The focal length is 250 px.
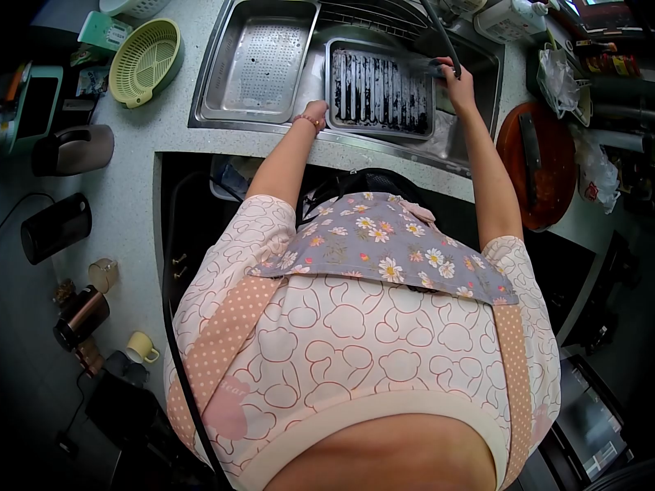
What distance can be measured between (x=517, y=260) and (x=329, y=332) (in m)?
0.280

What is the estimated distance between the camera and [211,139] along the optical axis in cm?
50.8

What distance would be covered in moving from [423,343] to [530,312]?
0.166 meters

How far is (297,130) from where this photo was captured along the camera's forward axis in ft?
1.420

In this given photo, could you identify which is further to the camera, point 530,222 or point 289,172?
point 530,222

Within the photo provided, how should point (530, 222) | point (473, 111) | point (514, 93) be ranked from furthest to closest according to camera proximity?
point (530, 222) > point (514, 93) > point (473, 111)

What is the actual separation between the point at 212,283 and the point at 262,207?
139 mm

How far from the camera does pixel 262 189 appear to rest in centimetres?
34.7

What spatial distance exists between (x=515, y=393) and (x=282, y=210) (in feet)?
1.099

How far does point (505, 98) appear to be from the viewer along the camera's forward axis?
19.01 inches

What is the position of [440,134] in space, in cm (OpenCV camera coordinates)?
(36.9, -37.2, 71.1)

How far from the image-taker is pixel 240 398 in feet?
0.440

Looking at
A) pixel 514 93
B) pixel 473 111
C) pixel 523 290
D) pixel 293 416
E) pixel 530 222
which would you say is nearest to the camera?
pixel 293 416

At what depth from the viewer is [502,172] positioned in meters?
0.328

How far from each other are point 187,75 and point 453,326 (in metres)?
0.708

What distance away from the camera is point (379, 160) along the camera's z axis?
553 mm

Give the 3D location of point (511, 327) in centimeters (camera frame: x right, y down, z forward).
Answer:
(16.4, 7.3, 17.2)

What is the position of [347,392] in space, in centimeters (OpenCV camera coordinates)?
(1.2, 9.7, 14.6)

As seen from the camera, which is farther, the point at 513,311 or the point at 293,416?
the point at 513,311

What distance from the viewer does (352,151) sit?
1.787 ft

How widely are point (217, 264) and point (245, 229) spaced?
64 mm

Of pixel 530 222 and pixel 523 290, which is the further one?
pixel 530 222

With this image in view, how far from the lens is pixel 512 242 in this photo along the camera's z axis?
0.292 m
